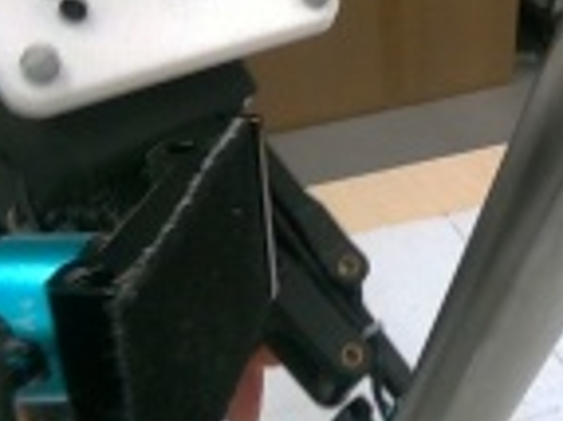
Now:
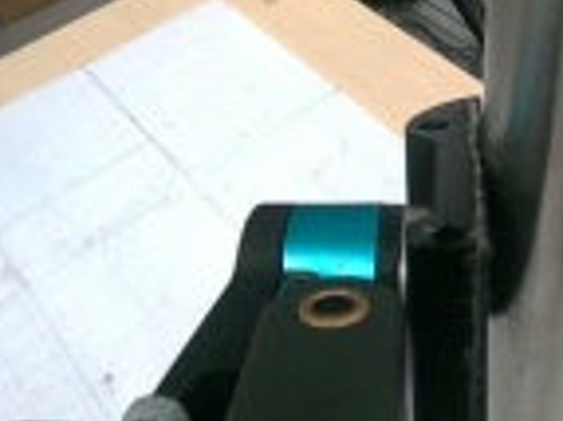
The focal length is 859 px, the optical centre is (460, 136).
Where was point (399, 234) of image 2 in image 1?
on the gripper
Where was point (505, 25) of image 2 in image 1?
moved
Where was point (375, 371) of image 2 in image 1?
on the gripper
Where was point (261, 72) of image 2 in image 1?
out of view
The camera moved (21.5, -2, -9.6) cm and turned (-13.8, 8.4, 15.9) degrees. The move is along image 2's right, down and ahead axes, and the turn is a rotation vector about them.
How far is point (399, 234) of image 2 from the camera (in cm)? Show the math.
In image 1: it moves with the camera, so can't triangulate
Depth ≈ 8.3 cm
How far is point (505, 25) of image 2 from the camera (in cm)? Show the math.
In image 1: it moved, so can't triangulate
Depth ≈ 7.9 cm
